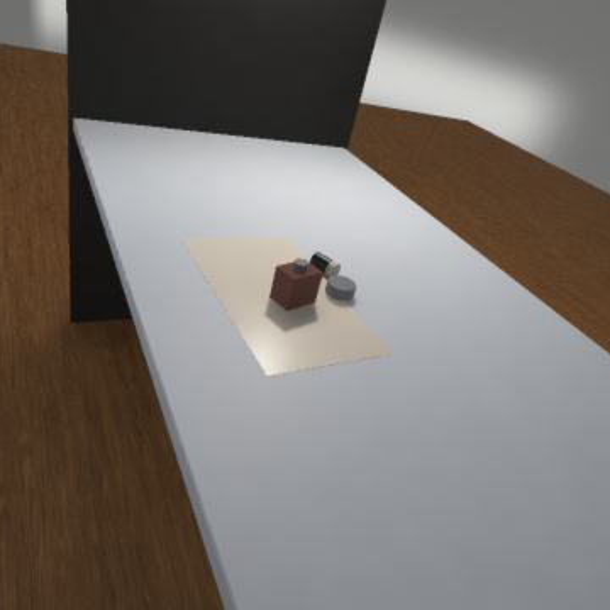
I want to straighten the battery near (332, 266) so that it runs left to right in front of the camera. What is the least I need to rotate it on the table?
~40 degrees

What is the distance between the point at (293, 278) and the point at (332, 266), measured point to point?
~15 centimeters

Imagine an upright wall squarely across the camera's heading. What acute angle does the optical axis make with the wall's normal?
~31 degrees

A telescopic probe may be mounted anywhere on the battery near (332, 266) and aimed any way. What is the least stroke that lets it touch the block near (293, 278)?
~8 centimeters

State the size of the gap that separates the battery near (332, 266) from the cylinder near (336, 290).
~2 centimeters

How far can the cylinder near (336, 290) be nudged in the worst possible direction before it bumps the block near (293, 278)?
~4 centimeters

